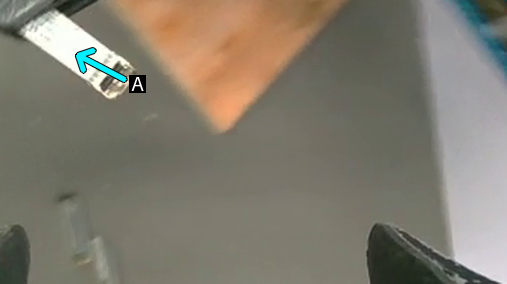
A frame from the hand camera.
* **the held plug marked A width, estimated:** 1.4 cm.
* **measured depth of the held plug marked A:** 20.3 cm.
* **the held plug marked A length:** 3.9 cm.
